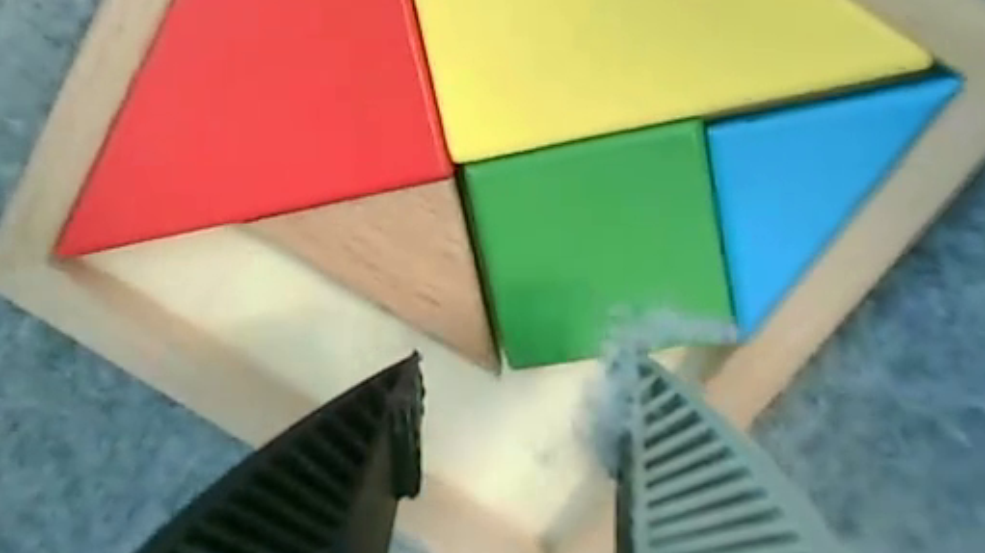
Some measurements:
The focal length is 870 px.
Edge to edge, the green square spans 0.036 m.
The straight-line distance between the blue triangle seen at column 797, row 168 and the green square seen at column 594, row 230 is 0.030 m.
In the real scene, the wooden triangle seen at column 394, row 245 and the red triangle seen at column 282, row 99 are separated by 0.028 m, point to point.
